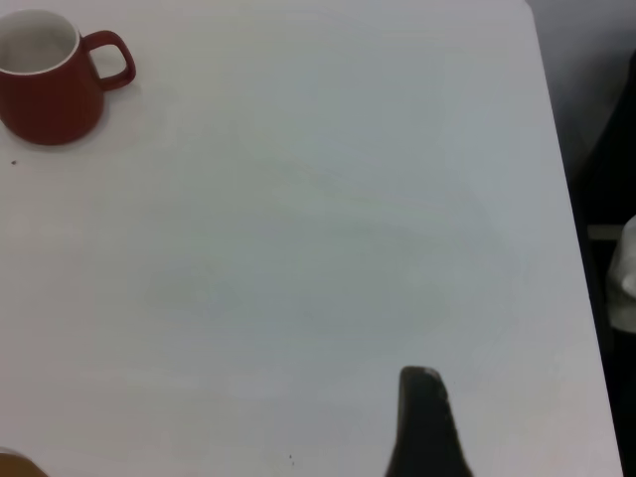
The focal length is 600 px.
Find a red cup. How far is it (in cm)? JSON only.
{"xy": [52, 84], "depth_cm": 48.7}
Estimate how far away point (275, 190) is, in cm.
55.1
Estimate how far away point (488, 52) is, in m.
0.66
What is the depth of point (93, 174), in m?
0.54
